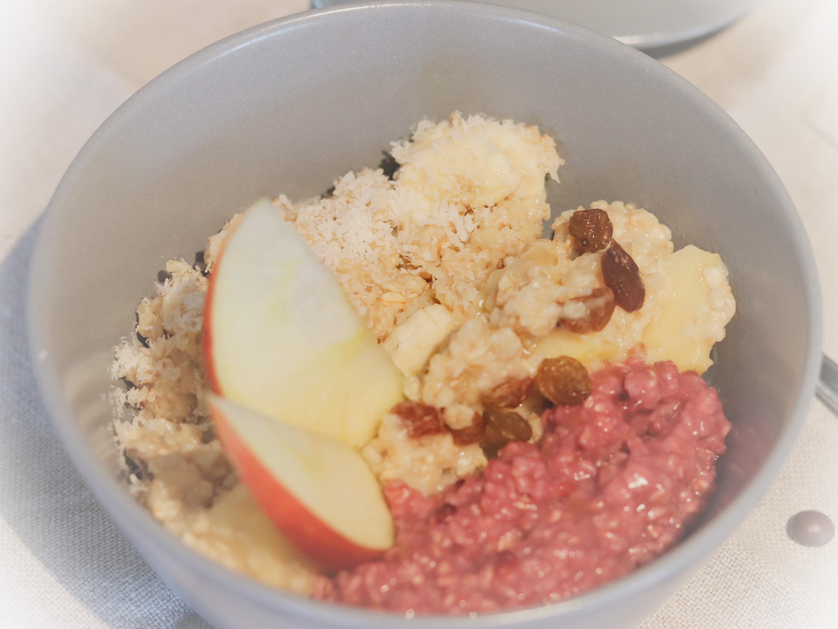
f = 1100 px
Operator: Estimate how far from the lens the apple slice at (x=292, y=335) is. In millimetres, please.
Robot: 211mm
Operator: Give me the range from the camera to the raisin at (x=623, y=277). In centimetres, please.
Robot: 22.8cm
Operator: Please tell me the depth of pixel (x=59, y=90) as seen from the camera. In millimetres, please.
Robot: 300mm
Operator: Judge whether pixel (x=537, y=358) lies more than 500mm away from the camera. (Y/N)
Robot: N
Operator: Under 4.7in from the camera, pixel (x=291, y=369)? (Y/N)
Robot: N
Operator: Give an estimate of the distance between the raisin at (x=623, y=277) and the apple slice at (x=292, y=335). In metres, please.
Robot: 0.069m
